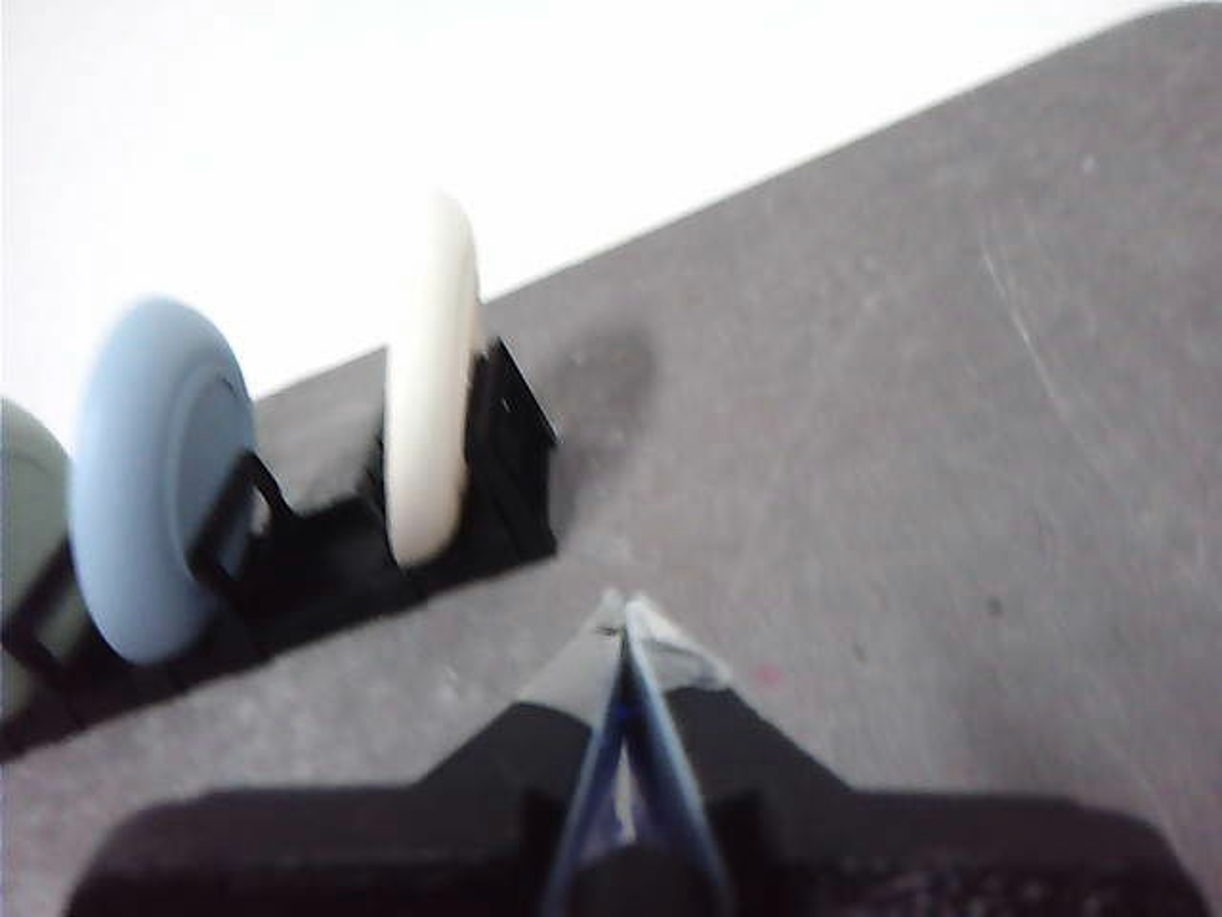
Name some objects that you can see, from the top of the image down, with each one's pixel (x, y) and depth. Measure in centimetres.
1. white plate: [430, 356], 38.1 cm
2. light blue plate: [167, 413], 42.3 cm

